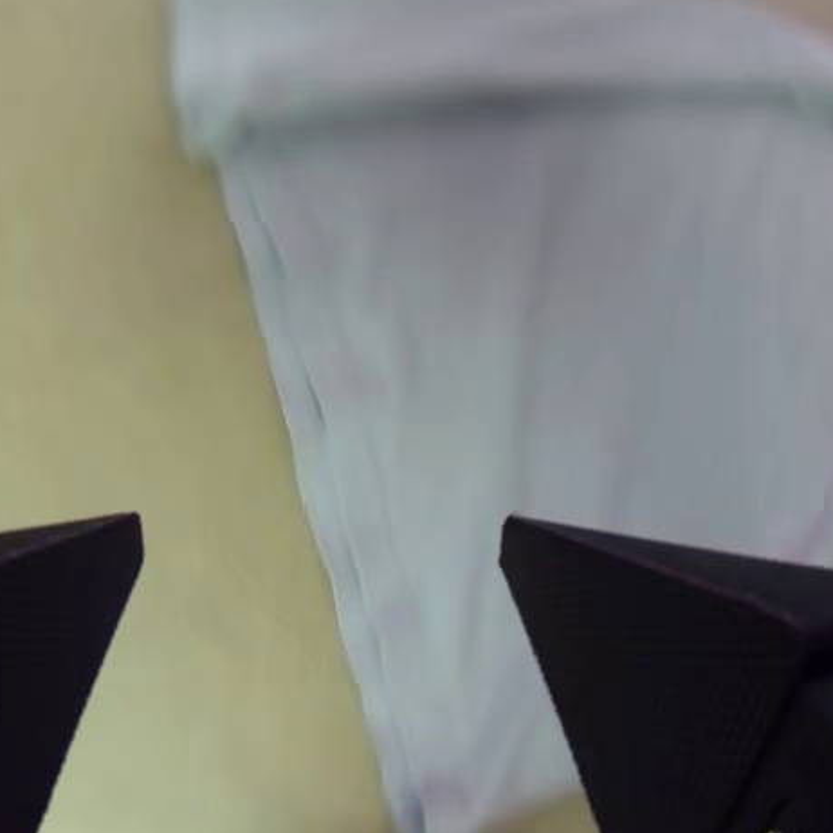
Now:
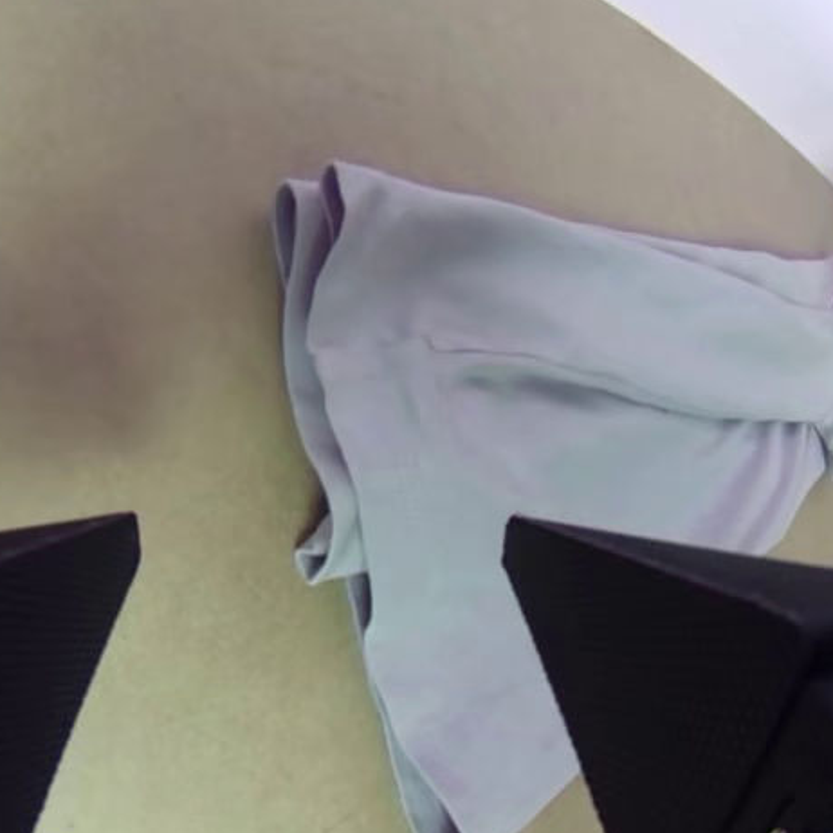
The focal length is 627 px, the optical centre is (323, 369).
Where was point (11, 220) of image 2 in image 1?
[45, 28]
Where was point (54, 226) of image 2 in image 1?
[68, 26]
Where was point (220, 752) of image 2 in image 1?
[135, 287]
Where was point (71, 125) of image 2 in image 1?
out of view
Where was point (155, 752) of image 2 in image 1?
[92, 283]
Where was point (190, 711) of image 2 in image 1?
[118, 255]
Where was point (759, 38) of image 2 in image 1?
out of view
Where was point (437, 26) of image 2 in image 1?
out of view
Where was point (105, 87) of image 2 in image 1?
out of view
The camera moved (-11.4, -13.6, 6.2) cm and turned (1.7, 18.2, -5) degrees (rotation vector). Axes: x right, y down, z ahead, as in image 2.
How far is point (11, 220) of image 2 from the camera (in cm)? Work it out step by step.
Same point in image 1: (45, 28)
Lens distortion: too large to triangulate
Estimated depth: about 13.9 cm
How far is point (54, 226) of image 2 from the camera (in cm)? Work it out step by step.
Same point in image 1: (68, 26)
Lens distortion: too large to triangulate
Estimated depth: about 14.5 cm
